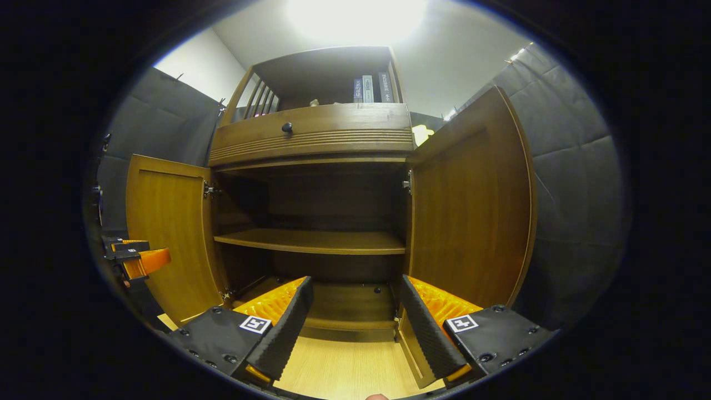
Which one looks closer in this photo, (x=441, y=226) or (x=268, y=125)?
(x=441, y=226)

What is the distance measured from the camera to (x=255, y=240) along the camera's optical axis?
41.7 cm

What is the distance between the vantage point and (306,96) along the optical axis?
2.437 feet

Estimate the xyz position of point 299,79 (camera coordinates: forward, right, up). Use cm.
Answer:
(60.0, -26.7, 65.5)

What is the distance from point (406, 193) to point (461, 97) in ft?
4.60

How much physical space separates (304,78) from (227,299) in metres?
1.04

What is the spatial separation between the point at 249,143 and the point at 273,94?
0.58 meters

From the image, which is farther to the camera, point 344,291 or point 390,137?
point 344,291

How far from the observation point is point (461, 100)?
1033mm

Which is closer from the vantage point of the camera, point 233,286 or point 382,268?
point 233,286

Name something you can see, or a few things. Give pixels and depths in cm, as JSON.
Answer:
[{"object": "bare bottom board", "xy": [344, 303], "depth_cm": 56.0}]

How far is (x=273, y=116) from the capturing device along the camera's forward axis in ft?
1.25

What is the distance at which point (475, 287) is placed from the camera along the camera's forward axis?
138mm

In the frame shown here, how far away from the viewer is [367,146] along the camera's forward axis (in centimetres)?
36.1

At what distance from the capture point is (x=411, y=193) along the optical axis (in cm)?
34.4

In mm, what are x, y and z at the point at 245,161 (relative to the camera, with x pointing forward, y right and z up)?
(375, -282, 123)

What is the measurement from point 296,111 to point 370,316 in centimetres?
70.6

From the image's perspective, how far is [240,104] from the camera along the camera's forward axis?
47.6 centimetres
